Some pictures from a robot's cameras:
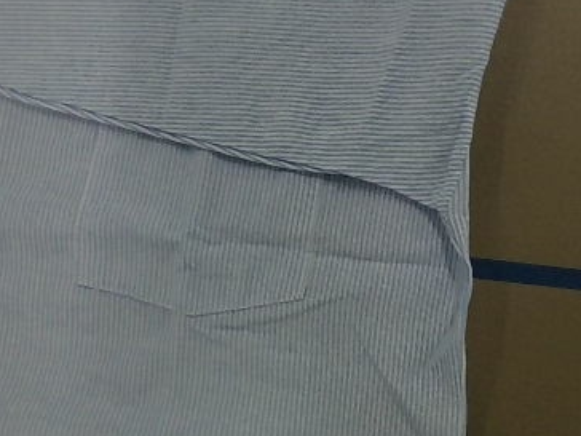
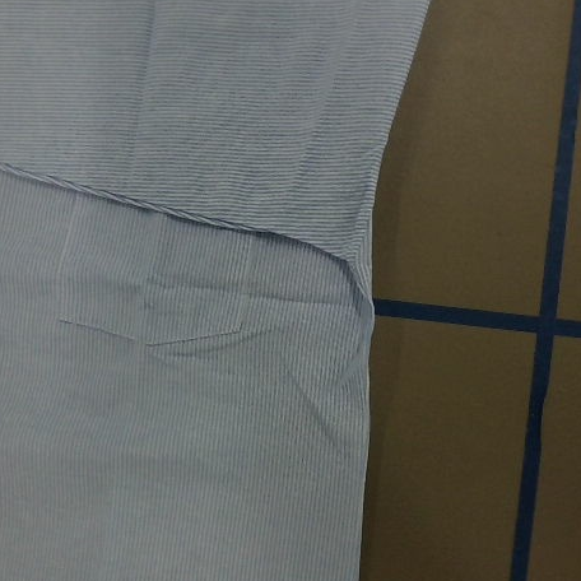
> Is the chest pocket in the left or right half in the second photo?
left
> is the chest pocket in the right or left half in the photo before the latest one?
left
